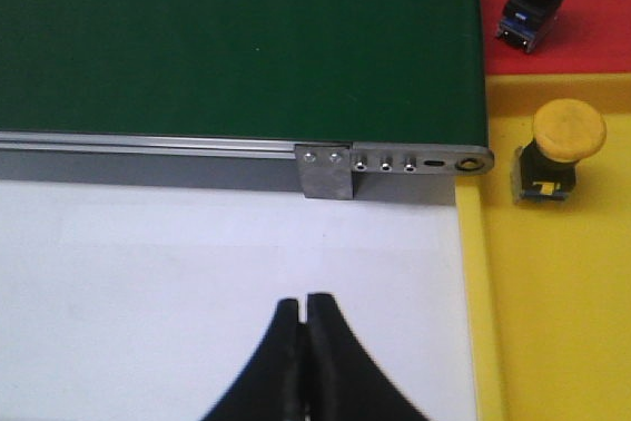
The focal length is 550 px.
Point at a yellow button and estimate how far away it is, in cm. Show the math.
Pixel: (568, 127)
Edges: (569, 99), (569, 162)
Span in the image = 162 - 99 = 63 px
Physical span: about 3.6 cm
Depth = focal length * physical span / span in the image = 550 * 3.6 / 63 = 31.4 cm
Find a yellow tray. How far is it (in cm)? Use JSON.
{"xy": [563, 275], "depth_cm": 33.9}
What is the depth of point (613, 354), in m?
0.317
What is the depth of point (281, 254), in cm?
36.5
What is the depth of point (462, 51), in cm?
33.7
